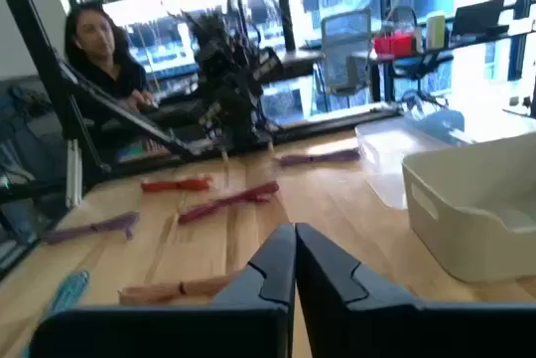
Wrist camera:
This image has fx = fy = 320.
Q: which way to nudge the arm for the white bin near column 493, row 189, left or right
Answer in a sentence.
A: In the photo, the white bin near column 493, row 189 is found to the right of the gripper.
Q: How much more must the gripper move forward for its fingers to be level with the white bin near column 493, row 189? Answer in a sentence.
A: Depth-wise, along the approach, the white bin near column 493, row 189 lies in front of the fingers by 26.2 cm.
